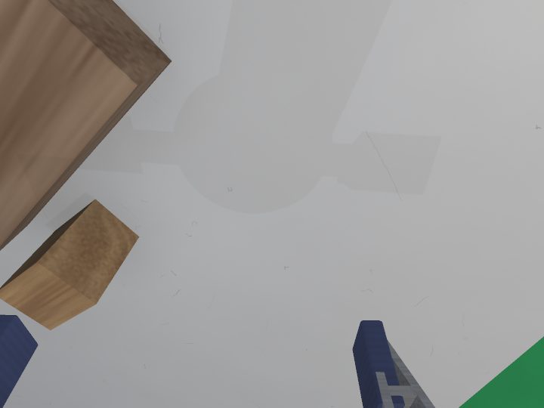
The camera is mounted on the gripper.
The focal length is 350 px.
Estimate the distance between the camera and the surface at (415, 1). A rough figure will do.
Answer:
Approx. 138 mm
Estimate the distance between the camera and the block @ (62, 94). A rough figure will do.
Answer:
Approx. 134 mm
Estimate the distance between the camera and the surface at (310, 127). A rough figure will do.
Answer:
Approx. 172 mm
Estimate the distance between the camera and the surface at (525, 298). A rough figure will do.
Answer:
Approx. 222 mm
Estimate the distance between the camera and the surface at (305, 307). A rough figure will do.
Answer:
Approx. 249 mm
